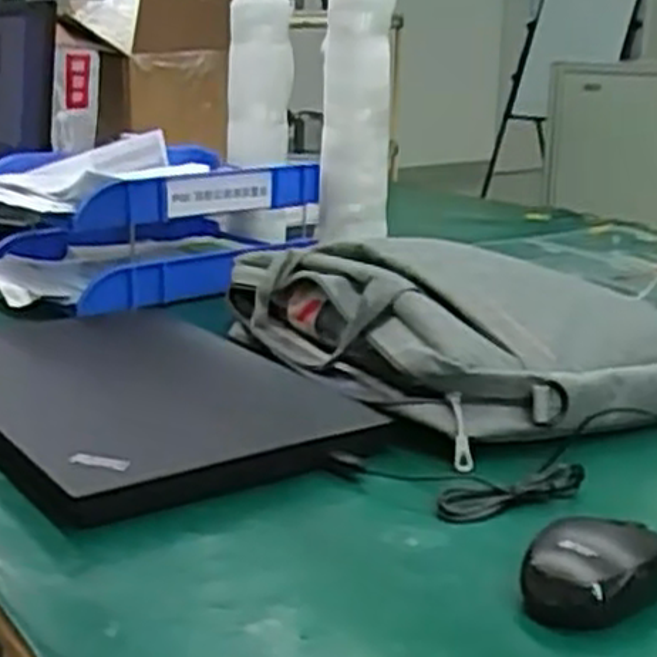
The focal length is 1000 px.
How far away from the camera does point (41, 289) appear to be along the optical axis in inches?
41.12

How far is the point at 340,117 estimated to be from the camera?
1.131 m

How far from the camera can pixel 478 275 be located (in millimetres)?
926

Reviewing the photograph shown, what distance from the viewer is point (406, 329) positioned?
793mm

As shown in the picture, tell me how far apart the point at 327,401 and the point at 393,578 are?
220mm

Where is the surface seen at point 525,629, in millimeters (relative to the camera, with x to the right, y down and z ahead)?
(103, 158, 541)

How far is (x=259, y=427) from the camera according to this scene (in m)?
0.704

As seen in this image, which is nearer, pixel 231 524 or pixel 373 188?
pixel 231 524

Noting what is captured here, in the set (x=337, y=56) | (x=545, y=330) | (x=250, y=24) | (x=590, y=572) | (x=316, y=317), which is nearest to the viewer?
(x=590, y=572)

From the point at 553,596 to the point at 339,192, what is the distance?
0.794 metres

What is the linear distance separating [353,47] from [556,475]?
2.004ft

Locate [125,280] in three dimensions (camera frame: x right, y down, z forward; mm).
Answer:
(-218, -51, 1064)

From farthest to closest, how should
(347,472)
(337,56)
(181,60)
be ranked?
1. (181,60)
2. (337,56)
3. (347,472)

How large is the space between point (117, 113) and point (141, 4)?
0.845ft

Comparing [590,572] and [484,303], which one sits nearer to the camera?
[590,572]

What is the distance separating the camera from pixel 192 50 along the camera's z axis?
1.527m

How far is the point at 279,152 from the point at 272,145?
0.018 m

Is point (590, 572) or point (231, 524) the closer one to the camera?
point (590, 572)

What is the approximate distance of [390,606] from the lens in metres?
0.540

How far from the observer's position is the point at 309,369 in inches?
34.30

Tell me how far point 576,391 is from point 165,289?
518mm

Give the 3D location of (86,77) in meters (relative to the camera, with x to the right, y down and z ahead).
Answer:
(-0.378, -0.392, 1.532)

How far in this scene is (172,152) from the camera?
1.315 metres
